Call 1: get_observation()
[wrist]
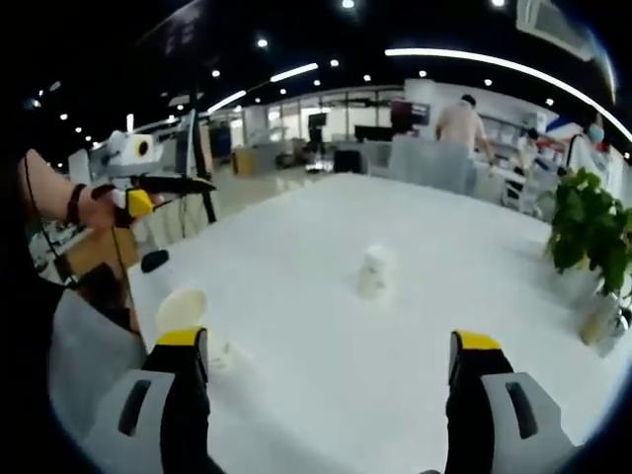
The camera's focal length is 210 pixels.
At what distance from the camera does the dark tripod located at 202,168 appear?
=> 675mm, roughly.
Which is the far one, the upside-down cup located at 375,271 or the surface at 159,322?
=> The upside-down cup located at 375,271, I'd say.
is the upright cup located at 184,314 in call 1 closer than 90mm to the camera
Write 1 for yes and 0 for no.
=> 0
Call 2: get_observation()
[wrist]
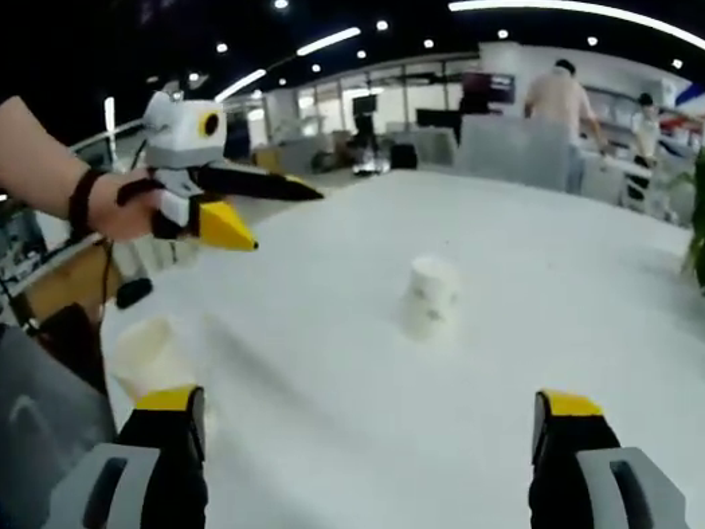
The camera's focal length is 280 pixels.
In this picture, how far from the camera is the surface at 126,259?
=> It's roughly 1663mm from the lens.
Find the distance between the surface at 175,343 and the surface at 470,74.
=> Roughly 3160mm in a straight line.
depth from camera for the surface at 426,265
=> Roughly 289mm from the viewpoint.
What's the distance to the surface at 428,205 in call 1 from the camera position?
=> Close to 728mm.
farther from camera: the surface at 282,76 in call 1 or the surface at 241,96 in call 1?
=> The more distant is the surface at 241,96 in call 1.
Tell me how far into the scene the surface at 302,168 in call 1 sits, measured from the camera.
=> It's roughly 5572mm from the lens.
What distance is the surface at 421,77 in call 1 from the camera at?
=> 3462mm from the camera.
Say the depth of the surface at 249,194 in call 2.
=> 287mm, roughly.
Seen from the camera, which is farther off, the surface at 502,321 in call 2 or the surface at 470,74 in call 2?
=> I'd go with the surface at 470,74 in call 2.
